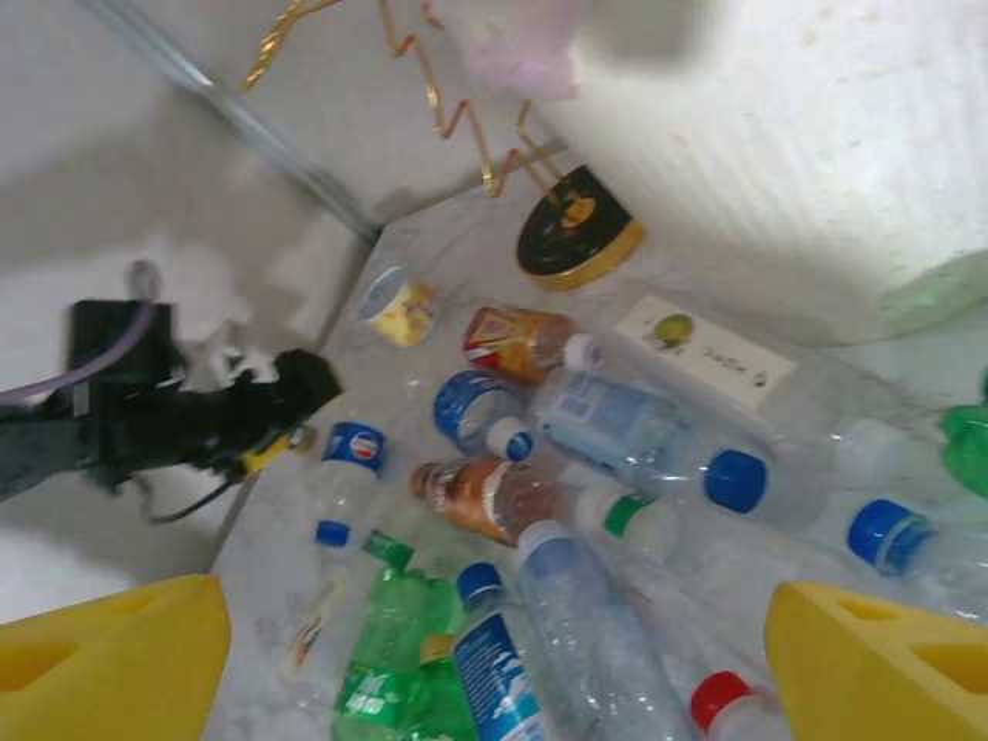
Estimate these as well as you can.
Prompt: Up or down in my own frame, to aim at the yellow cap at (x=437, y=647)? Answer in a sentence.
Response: For the fingers to point right at the yellow cap at (x=437, y=647), the wrist-cam view says move down.

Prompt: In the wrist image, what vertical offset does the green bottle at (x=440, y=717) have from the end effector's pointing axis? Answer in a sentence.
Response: According to the wrist camera, the green bottle at (x=440, y=717) sits relative to the claw's center line at 26.1 centimetres down.

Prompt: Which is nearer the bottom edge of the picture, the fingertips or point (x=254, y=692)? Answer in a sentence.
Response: Point (x=254, y=692) is closer to the bottom edge than the fingertips.

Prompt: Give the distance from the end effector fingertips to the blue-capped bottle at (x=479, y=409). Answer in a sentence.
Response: The straight-line distance between the gripper tips and the blue-capped bottle at (x=479, y=409) is 37.5 centimetres.

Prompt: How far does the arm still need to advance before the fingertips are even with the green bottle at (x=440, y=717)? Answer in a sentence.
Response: The along-axis distance from the fingertips to the green bottle at (x=440, y=717) works out to 17.1 centimetres.

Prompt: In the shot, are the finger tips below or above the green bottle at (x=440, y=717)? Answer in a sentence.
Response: In the shot, the finger tips are above the green bottle at (x=440, y=717).

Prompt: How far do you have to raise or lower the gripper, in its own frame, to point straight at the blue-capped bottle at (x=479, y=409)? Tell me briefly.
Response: Shift 14.7 centimetres down.

